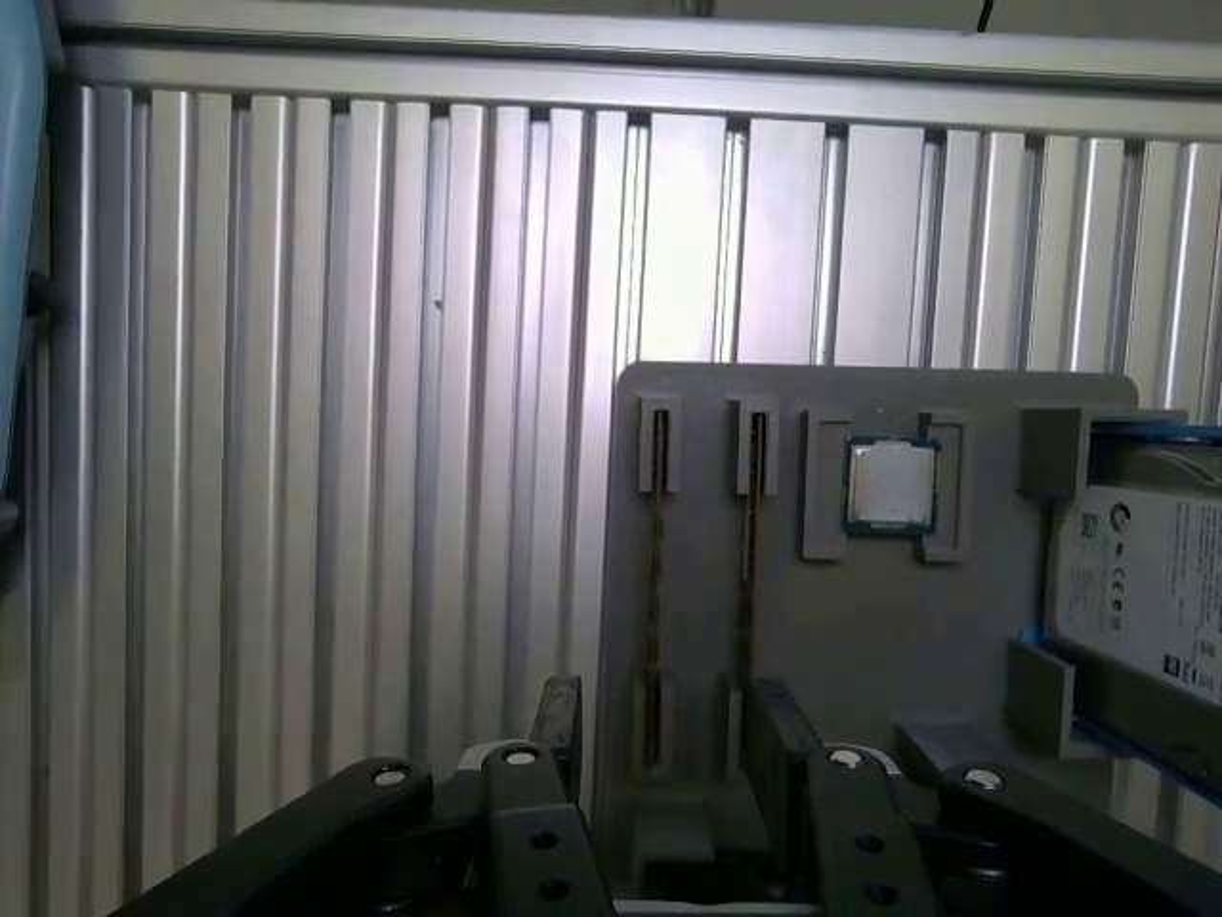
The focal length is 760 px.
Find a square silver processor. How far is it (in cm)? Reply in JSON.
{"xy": [892, 472], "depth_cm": 28.5}
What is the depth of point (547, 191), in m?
0.30
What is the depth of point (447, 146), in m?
0.30
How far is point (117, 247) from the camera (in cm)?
30.0
